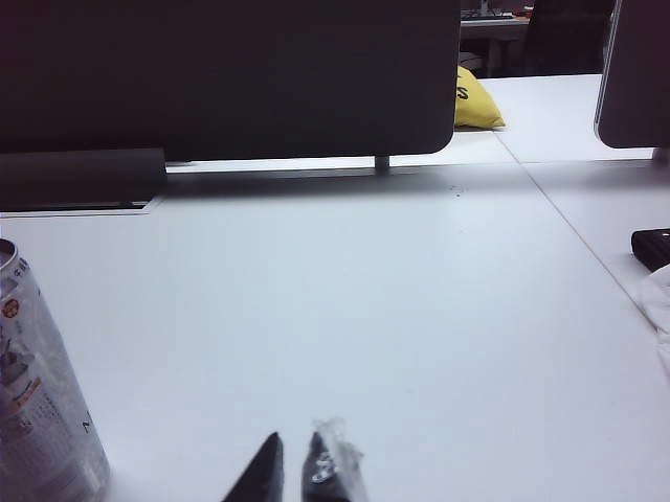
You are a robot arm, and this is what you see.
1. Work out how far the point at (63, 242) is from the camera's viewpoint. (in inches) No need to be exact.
21 in
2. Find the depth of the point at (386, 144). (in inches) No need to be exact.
26 in
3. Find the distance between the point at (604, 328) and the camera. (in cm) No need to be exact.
36 cm
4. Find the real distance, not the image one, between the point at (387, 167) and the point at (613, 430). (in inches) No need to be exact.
19 in
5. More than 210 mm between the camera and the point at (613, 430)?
Yes
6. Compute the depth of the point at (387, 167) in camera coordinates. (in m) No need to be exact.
0.71 m
